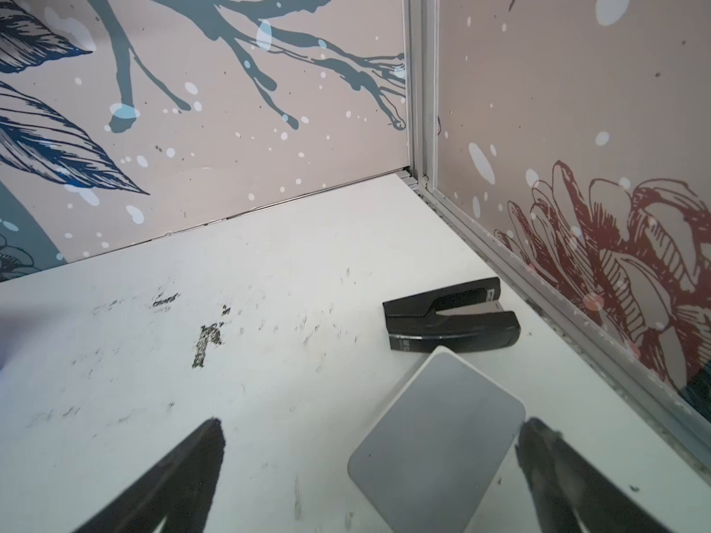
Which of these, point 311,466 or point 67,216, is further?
point 67,216

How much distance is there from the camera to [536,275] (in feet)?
1.124

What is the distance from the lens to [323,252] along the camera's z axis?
362mm

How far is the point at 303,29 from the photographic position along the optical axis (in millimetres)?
397

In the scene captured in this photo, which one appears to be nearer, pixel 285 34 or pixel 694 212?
pixel 694 212

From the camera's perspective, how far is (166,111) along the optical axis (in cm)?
41.0

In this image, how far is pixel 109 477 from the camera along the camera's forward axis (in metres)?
0.211

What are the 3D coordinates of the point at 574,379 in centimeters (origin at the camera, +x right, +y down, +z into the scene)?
(15.6, 7.5, 20.4)

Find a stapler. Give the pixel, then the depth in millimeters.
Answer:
(451, 323), 225 millimeters

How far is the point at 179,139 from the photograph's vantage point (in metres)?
0.430

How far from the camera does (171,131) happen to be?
0.423 metres

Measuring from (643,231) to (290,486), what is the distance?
0.303 metres

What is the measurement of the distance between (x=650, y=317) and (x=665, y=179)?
105 millimetres

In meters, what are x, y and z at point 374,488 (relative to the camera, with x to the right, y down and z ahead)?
(0.011, 0.112, 0.161)

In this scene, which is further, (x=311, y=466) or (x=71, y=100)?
(x=71, y=100)

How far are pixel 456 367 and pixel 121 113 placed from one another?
0.486 m

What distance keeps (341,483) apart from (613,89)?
317mm

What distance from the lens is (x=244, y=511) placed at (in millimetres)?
184
